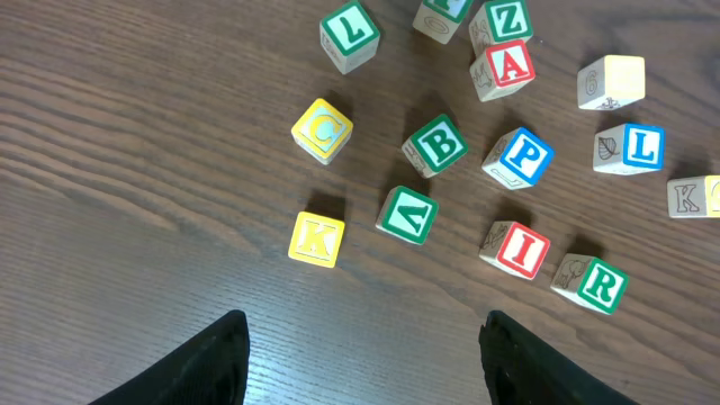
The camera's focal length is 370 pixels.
Input: If something is placed just left of the red-faced cube at (513, 251) in the picture, is it on the side of the red-faced cube at (513, 251) that faces the yellow cube at (318, 231)?
Output: yes
Input: Wedging a spacer between the yellow cube at (318, 231) and the red-faced cube at (513, 251), should it be placed just left or right of the red-faced cube at (513, 251) in the image?
Output: left
